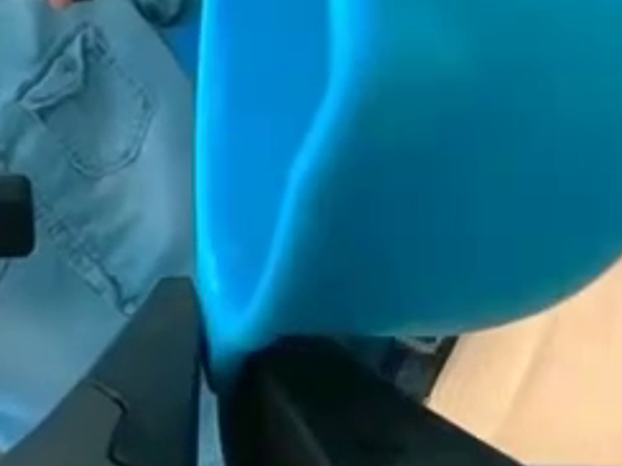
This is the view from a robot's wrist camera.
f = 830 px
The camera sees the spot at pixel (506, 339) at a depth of 0.375m.
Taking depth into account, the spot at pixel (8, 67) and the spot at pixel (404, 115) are 0.563m apart.
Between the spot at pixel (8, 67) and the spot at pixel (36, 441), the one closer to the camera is the spot at pixel (36, 441).
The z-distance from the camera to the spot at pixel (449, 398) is 0.382m.
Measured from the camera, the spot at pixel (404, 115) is 0.066m away.
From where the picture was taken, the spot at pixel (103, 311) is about 0.609m away.
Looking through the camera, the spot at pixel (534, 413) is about 0.344m away.
